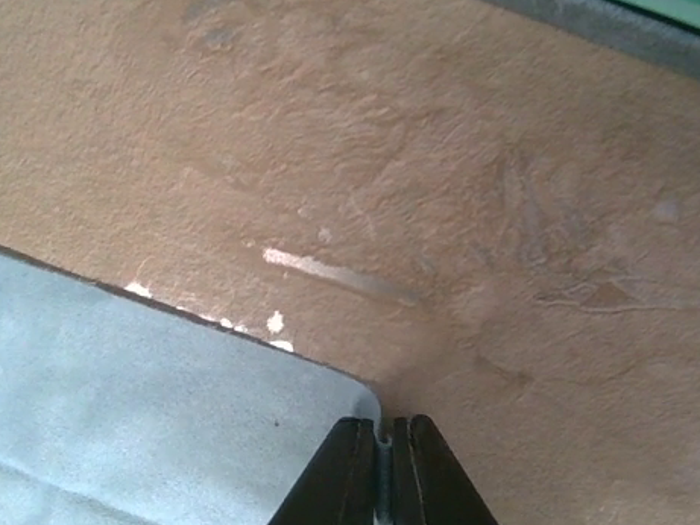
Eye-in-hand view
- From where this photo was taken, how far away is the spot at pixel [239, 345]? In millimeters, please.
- 97 millimeters
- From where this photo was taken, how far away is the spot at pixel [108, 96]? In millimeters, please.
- 91 millimeters
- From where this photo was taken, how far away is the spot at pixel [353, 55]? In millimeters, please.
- 83 millimeters
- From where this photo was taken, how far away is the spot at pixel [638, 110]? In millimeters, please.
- 78 millimeters
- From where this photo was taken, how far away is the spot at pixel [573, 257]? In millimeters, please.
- 84 millimeters
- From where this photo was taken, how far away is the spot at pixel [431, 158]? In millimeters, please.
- 85 millimeters
